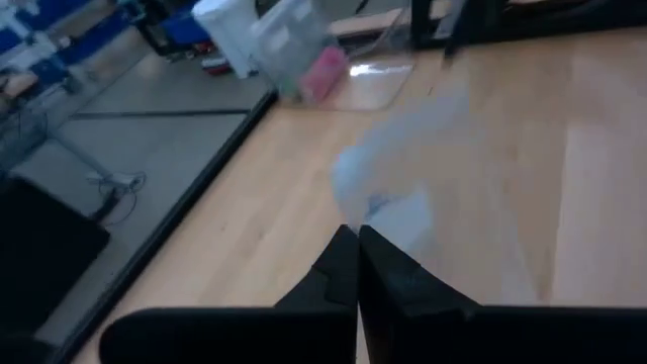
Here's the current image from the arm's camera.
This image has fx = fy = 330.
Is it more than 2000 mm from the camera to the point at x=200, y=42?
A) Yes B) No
A
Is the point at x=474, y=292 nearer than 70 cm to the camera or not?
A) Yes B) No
A
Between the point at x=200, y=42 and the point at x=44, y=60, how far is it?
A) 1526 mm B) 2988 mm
B
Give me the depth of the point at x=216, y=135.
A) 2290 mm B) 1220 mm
A
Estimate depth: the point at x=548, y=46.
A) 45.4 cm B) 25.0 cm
A
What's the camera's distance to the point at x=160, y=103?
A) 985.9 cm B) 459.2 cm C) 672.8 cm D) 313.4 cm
D
